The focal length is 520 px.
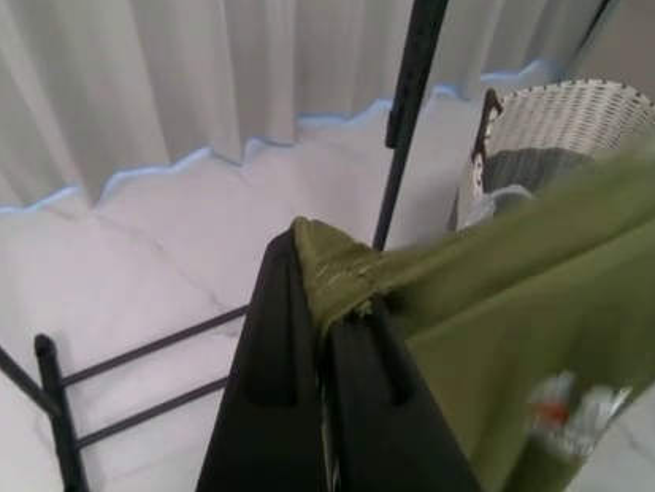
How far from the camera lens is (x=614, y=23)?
1495 mm

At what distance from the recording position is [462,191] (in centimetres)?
94.4

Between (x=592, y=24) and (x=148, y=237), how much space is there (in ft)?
4.499

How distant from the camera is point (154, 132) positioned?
1339 millimetres

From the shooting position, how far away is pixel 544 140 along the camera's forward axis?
3.677 ft

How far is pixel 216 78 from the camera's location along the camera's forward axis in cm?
128.3

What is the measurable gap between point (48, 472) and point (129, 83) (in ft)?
2.926

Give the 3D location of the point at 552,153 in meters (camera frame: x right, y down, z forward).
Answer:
(0.467, -0.194, 1.143)

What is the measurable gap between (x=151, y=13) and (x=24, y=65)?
0.303 metres

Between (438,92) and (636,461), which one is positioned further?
(438,92)

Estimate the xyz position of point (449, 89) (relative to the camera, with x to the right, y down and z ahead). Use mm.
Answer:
(387, -503, 1722)

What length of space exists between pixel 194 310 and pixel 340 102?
0.784 meters

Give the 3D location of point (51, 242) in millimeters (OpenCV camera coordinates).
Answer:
(-711, -11, 1243)

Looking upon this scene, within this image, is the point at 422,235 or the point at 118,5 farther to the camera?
the point at 422,235

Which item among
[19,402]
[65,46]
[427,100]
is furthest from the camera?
[427,100]

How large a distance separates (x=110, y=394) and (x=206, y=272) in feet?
1.190

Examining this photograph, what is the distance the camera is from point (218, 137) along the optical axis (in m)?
1.426

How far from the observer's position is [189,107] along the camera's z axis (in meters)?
1.358

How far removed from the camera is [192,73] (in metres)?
1.288

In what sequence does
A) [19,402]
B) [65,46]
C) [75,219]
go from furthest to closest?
1. [75,219]
2. [65,46]
3. [19,402]

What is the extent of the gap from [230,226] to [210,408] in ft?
1.629

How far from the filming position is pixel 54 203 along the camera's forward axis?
1.323 meters

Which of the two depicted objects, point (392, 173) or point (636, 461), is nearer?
point (392, 173)
